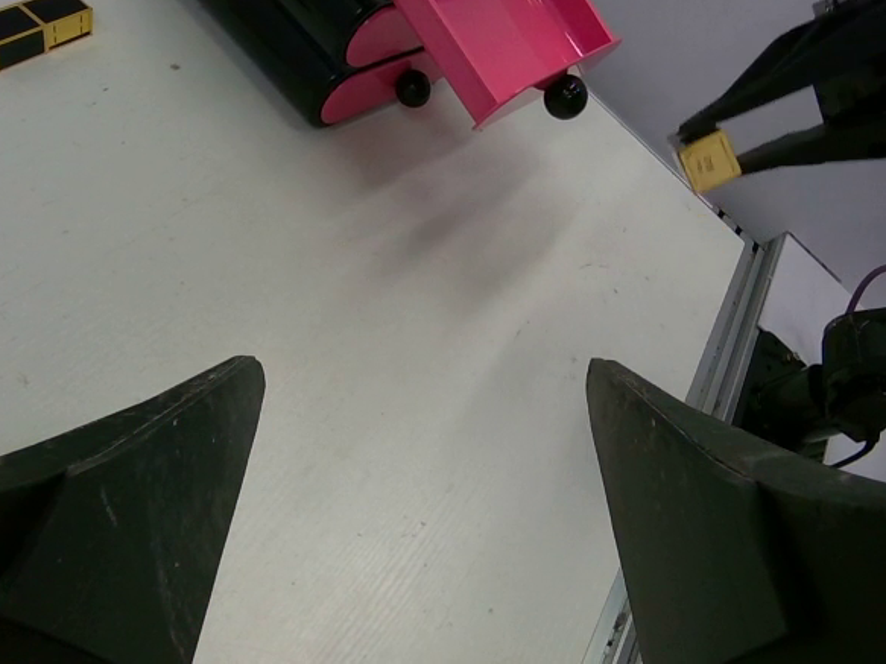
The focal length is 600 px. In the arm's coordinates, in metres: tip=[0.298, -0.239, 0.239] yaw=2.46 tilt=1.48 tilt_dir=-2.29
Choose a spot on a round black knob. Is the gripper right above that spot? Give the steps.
Round black knob: at (567, 94)
Where the gripper would land: (249, 542)
Error right in the picture ~ 0.134 m
Error up in the picture ~ 0.276 m
Picture right, in the arm's axes = (cos(yaw), sin(yaw)) = (cos(2.46), sin(2.46)) = (-0.777, 0.630)
Picture up, in the arm's axes = (-sin(yaw), cos(yaw)) = (-0.630, -0.777)
Move = error right * picture right + error up * picture up = 0.134 * (-0.777, 0.630) + 0.276 * (-0.630, -0.777) = (-0.278, -0.130) m
Goal = tip + move = (0.298, -0.239) + (-0.278, -0.130) = (0.020, -0.369) m
Distance to move = sqrt((-0.278)**2 + (-0.130)**2) = 0.307 m
Lined up (within 0.02 m)? 0.307 >= 0.02, so no
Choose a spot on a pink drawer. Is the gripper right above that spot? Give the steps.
Pink drawer: at (496, 6)
Where the gripper would land: (249, 542)
Error right in the picture ~ 0.083 m
Error up in the picture ~ 0.350 m
Picture right, in the arm's axes = (cos(yaw), sin(yaw)) = (cos(2.46), sin(2.46)) = (-0.777, 0.630)
Picture up, in the arm's axes = (-sin(yaw), cos(yaw)) = (-0.630, -0.777)
Move = error right * picture right + error up * picture up = 0.083 * (-0.777, 0.630) + 0.350 * (-0.630, -0.777) = (-0.285, -0.220) m
Goal = tip + move = (0.298, -0.239) + (-0.285, -0.220) = (0.013, -0.459) m
Distance to move = sqrt((-0.285)**2 + (-0.220)**2) = 0.360 m
Lined up (within 0.02 m)? 0.360 >= 0.02, so no
